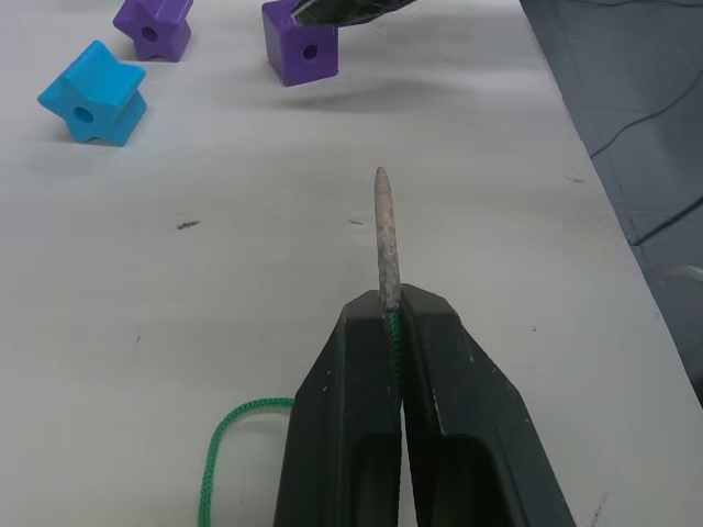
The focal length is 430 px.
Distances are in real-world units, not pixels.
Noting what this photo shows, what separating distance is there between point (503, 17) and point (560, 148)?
0.126 metres

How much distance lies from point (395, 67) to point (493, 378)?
20.8 cm

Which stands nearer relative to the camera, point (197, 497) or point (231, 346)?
point (197, 497)

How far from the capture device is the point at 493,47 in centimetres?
24.9

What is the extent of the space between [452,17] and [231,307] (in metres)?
0.234

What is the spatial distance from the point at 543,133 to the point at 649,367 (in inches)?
4.63

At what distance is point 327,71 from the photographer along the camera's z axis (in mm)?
225

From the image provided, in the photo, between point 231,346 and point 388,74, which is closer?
point 231,346

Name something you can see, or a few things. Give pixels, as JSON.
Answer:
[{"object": "lace", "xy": [382, 237]}]

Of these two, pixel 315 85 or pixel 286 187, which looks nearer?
pixel 286 187

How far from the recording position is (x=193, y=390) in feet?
0.419

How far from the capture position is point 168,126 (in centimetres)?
20.2

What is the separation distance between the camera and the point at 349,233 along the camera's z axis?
0.164 meters

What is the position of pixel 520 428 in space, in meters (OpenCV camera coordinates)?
(0.024, 0.024, 0.061)

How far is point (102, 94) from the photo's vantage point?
176 mm

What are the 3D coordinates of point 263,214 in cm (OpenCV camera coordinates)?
(-3.4, -1.9, 17.0)

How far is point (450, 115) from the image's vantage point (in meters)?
0.209

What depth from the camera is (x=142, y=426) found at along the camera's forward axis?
0.398ft
